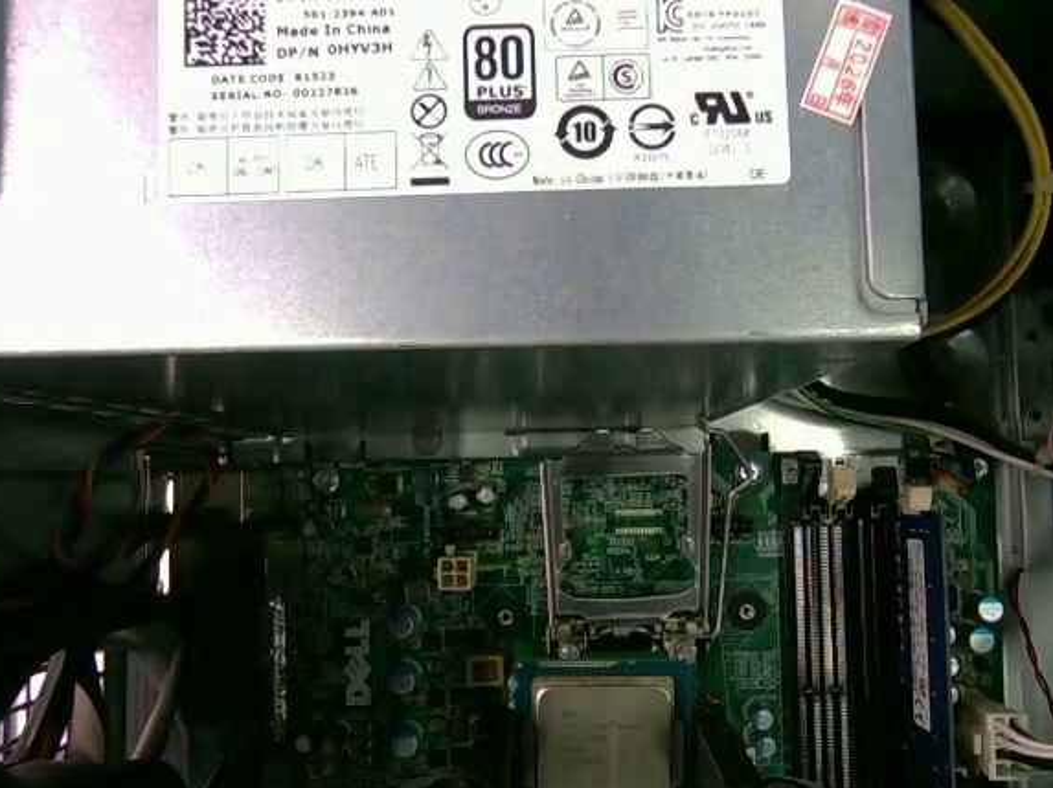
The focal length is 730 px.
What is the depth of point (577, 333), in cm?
8.8
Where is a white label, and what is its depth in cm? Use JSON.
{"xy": [291, 100], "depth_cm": 8.9}
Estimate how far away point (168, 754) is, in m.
0.17
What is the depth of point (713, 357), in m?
0.10
